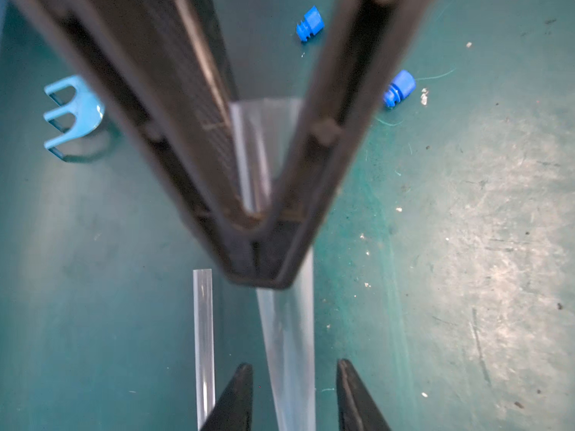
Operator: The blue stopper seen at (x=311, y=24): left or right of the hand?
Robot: right
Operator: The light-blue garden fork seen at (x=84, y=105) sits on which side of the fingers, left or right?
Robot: left
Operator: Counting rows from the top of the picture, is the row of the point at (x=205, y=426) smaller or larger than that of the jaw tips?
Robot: larger
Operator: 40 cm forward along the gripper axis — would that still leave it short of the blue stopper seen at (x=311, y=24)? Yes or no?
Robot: no
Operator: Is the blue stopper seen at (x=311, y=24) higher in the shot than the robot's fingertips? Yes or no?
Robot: yes
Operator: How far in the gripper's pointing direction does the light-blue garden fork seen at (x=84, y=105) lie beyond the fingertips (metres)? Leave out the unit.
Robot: 0.213
